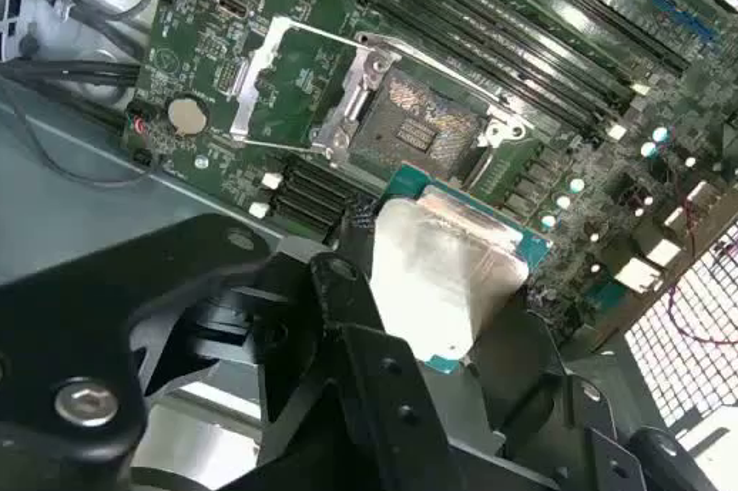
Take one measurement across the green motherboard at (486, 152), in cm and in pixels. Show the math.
True size ≈ 32.8 cm
Opposite edges: (131, 152), (721, 152)
Size in pixels = 721 - 131 = 590 px
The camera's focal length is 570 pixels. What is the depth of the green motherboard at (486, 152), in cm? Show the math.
Distance from the camera = focal length × true size / size in pixels = 570 × 32.8 / 590 = 31.7 cm
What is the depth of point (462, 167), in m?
0.317
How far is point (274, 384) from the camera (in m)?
0.107
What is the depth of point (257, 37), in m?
0.283
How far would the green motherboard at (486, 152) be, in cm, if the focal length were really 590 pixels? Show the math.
Distance from the camera = focal length × true size / size in pixels = 590 × 32.8 / 590 = 32.8 cm
